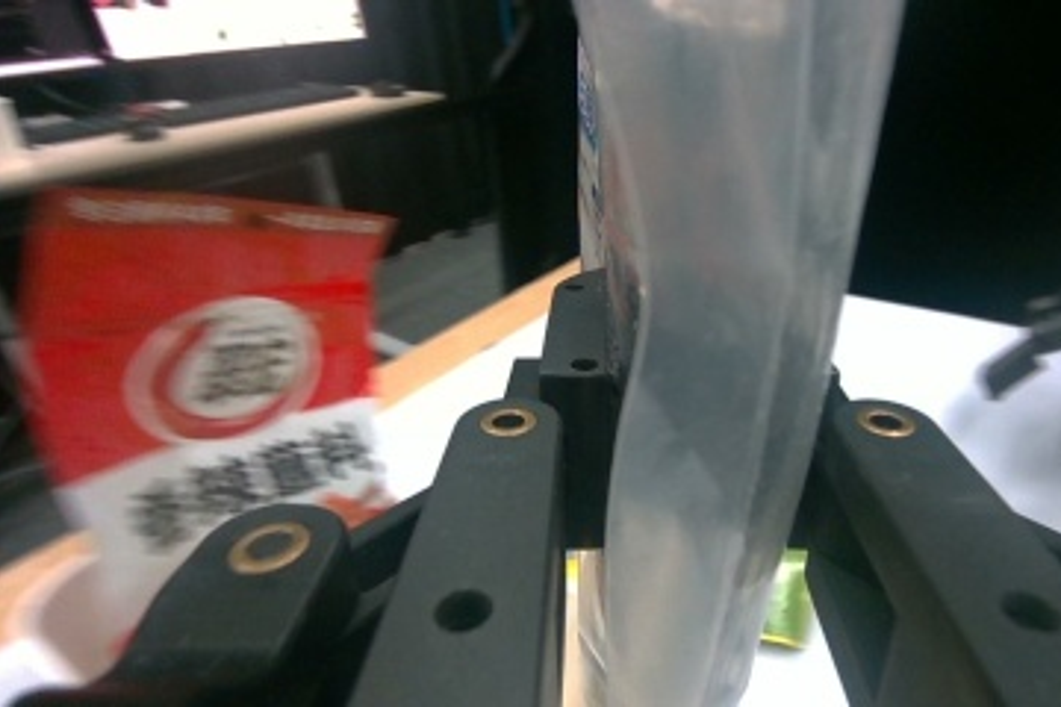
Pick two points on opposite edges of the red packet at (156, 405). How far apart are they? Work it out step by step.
True span ≈ 13.8 cm
Opposite edges: (34, 403), (373, 410)
Span in the image = √((373 − 34)² + (410 − 403)²) = 339 px
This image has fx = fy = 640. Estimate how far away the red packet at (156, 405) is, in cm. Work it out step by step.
Depth = focal length × true span ÷ span in the image = 640 × 13.8 ÷ 339 = 26.1 cm
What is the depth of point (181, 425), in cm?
25.8
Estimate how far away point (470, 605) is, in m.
0.055
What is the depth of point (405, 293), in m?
2.237
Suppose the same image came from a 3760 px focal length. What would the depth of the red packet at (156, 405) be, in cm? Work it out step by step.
Depth = focal length × true span ÷ span in the image = 3760 × 13.8 ÷ 339 = 153.1 cm
